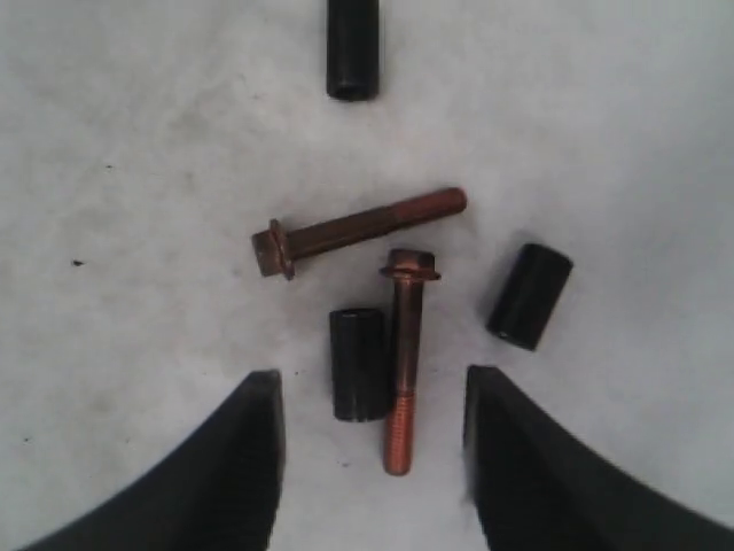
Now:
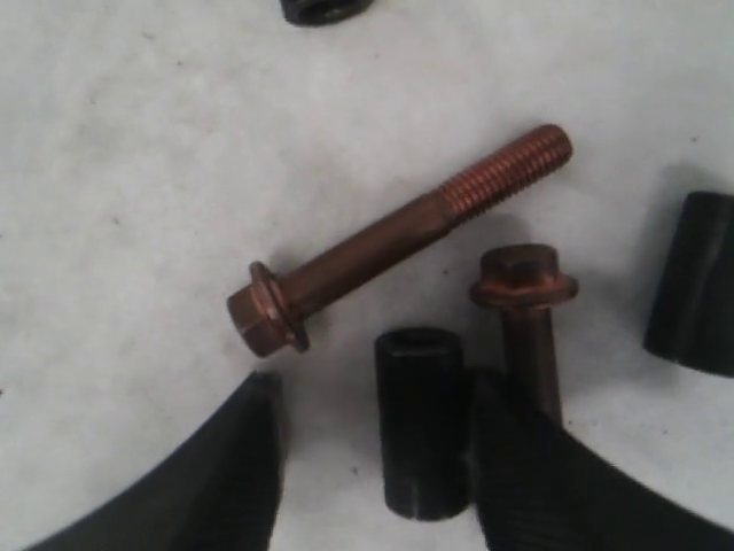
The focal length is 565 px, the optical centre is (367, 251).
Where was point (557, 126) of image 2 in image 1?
[463, 190]
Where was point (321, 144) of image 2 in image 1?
[326, 164]
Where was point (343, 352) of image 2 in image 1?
[308, 294]
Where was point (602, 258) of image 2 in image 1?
[473, 273]
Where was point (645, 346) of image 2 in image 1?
[487, 327]
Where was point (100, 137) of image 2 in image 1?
[195, 125]
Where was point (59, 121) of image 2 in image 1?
[172, 108]
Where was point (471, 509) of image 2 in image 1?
on the gripper
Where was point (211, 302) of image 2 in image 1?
[234, 240]
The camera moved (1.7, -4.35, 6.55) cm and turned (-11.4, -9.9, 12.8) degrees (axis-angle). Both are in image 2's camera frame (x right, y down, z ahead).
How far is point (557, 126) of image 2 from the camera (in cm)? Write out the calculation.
Match in image 1: (463, 190)
Lens distortion: small
Corrected for the turn = (463, 190) rotated by (11.4, 9.9, -12.8) degrees = (543, 34)
Parallax in y = 34 - 126 = -92 px
Pixels from centre = 34 - 251 = -217 px
Depth = (focal length * move down - pixels from centre * move ahead) / parallax = (565 * (-4.35) - (-217) * 6.55) / (-92) = (-2457.75 - (-1421.35)) / (-92) = -1036.4 / (-92) = 11.3 cm
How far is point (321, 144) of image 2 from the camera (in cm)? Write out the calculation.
Match in image 1: (326, 164)
Lens distortion: small
Corrected for the turn = (326, 164) rotated by (11.4, 9.9, -12.8) degrees = (392, 45)
Parallax in y = 45 - 144 = -99 px
Pixels from centre = 45 - 251 = -206 px
Depth = (focal length * move down - pixels from centre * move ahead) / parallax = (565 * (-4.35) - (-206) * 6.55) / (-99) = (-2457.75 - (-1349.3)) / (-99) = -1108.45 / (-99) = 11.2 cm
